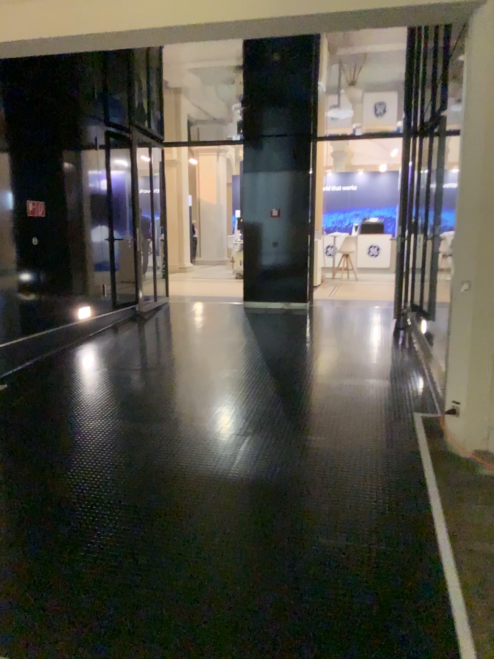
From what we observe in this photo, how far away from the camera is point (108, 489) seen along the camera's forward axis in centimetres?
310

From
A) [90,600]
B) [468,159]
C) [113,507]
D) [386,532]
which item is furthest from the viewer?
[468,159]

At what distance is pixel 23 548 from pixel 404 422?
268 centimetres

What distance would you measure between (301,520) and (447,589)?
0.76 meters

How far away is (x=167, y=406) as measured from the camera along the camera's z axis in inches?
173

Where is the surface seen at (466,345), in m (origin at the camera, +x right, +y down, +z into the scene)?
(1.54, 0.16, 3.81)

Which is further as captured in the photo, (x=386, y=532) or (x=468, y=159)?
(x=468, y=159)

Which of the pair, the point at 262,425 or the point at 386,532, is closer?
the point at 386,532

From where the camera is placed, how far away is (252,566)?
2.44 meters

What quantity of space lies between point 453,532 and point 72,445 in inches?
96.3

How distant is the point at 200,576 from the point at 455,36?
3709 mm

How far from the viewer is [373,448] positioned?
3.63 meters

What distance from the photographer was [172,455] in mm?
3561

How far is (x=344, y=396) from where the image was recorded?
458cm

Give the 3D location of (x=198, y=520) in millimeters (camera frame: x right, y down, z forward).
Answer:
(-248, 1024, 2807)

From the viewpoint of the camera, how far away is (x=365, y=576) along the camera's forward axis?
2.37 meters

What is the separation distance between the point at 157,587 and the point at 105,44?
3.74 metres

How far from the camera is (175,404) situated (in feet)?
14.6

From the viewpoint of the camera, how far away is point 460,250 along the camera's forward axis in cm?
383

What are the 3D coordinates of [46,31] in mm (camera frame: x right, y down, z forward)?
(-1507, -2198, 4090)

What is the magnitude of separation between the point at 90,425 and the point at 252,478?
1463 millimetres

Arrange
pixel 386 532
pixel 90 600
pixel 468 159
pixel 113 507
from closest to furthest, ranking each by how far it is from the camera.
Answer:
pixel 90 600
pixel 386 532
pixel 113 507
pixel 468 159
